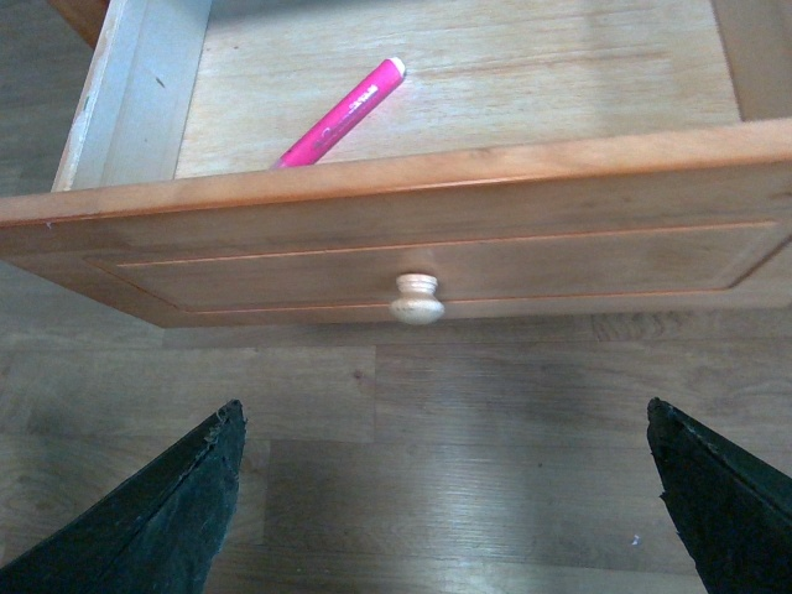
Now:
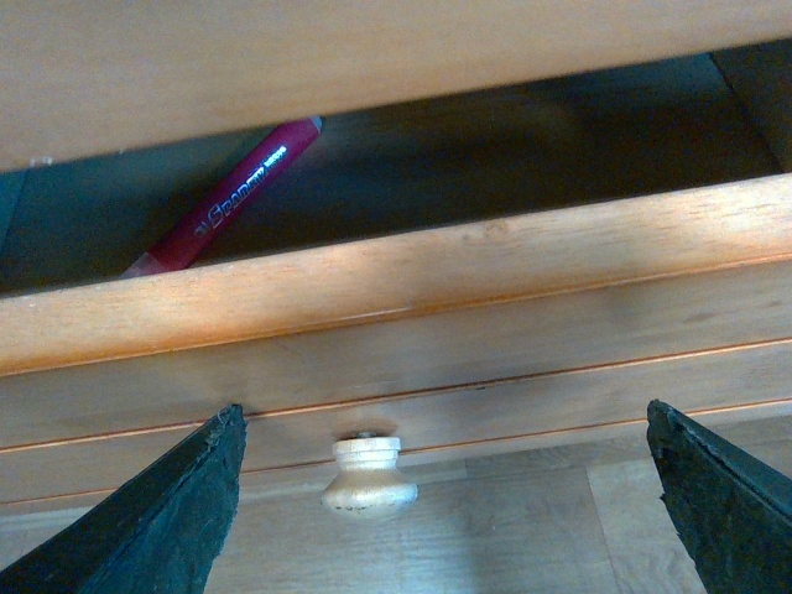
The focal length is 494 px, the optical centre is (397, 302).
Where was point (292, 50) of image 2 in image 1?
out of view
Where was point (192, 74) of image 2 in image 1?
out of view
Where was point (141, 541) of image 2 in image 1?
on the gripper
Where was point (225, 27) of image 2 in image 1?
out of view
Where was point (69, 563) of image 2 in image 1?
on the gripper
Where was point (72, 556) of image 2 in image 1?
on the gripper
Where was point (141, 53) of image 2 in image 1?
out of view
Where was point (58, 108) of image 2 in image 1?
out of view
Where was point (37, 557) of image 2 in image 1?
on the gripper
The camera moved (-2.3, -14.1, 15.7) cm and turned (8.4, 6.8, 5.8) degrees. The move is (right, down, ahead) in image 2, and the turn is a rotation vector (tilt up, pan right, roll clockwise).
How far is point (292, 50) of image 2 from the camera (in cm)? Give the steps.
Match in image 1: out of view, so can't triangulate
Estimated depth ≈ 7.0 cm
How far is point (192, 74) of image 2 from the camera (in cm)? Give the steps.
Match in image 1: out of view, so can't triangulate
Estimated depth ≈ 7.1 cm
